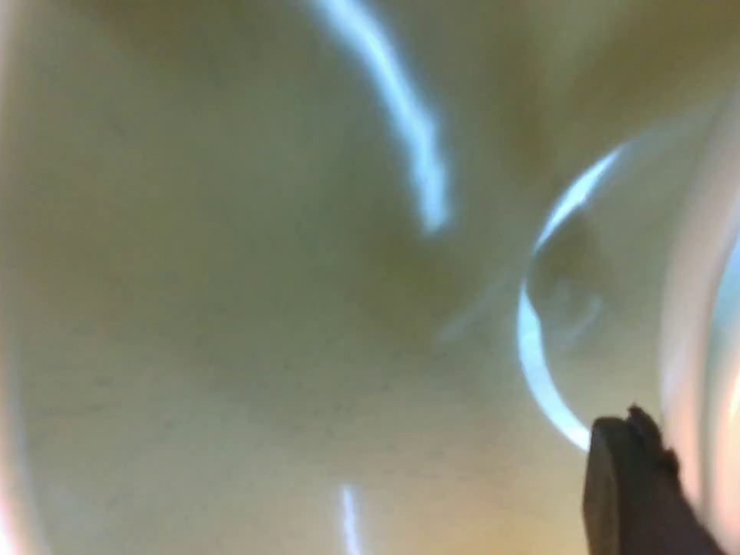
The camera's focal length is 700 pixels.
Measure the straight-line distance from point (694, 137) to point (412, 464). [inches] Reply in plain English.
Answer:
The direct distance between point (694, 137) and point (412, 464) works out to 4.3 in.
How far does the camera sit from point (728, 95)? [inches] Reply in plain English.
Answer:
Point (728, 95) has a depth from the camera of 5.5 in.
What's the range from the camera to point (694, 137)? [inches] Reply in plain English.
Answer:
In this image, the depth of point (694, 137) is roughly 5.7 in.
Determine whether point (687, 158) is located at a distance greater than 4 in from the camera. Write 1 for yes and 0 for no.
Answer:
1
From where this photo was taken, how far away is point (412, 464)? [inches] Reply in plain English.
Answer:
The distance between the lens and point (412, 464) is 7.5 in.
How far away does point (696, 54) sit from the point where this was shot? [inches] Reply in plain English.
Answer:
Point (696, 54) is at a depth of 5.4 in.
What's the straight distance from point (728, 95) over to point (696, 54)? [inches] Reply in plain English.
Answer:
The actual distance between point (728, 95) and point (696, 54) is close to 0.4 in.
